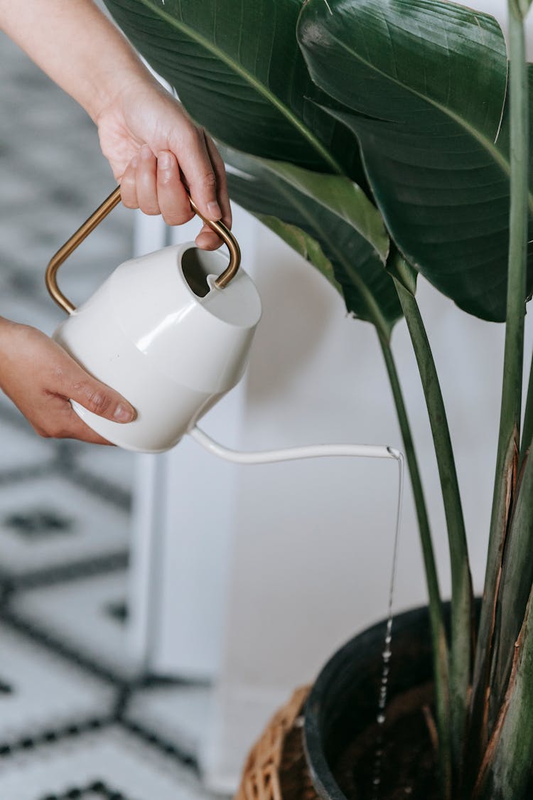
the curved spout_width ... 0.9 centimeters
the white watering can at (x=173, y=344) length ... 33.5 centimeters
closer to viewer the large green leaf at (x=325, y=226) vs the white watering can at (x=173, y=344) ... the white watering can
